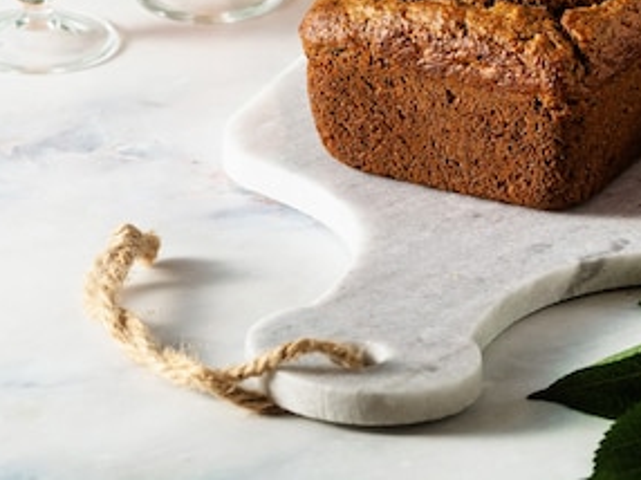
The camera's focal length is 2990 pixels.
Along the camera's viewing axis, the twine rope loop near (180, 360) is 98.1 cm out.
